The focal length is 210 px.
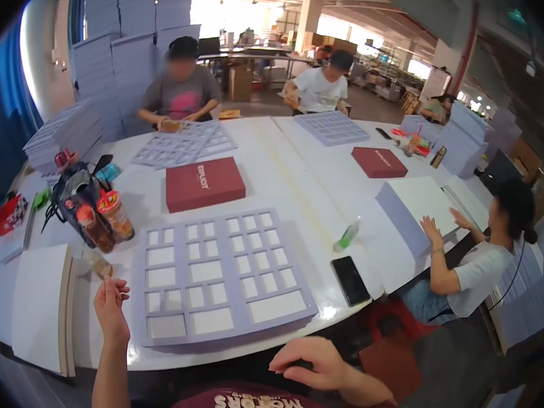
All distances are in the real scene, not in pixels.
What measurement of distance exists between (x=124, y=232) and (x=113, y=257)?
0.103 m

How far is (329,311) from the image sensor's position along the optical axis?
52.1cm

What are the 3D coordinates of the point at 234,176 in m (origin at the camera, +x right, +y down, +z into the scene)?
(-0.150, -0.111, 0.822)

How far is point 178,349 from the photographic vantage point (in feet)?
1.281

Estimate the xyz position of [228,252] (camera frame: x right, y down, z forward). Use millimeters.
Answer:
(-116, 128, 539)

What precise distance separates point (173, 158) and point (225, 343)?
0.866m

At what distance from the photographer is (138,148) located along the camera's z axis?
3.250ft

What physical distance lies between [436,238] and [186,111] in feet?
5.024

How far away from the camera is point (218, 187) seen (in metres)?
0.773

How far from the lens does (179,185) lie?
29.71 inches

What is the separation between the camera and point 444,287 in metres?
0.446

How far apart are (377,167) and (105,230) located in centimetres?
130.5

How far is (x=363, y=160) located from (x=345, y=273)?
717 mm

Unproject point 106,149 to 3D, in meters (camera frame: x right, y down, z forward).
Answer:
(-1.041, -0.352, 0.984)

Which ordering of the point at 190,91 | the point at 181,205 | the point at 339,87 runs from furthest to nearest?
the point at 339,87, the point at 190,91, the point at 181,205

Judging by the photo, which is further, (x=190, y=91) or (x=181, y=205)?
(x=190, y=91)

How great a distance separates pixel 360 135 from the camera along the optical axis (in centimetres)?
130.9

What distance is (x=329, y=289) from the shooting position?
57.0 centimetres

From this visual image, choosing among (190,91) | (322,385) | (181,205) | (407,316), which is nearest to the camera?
(322,385)

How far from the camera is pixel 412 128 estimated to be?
66.28 inches

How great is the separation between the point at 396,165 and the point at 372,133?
1.698 feet

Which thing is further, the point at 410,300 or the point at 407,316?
the point at 407,316

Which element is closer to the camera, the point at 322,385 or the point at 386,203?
the point at 322,385
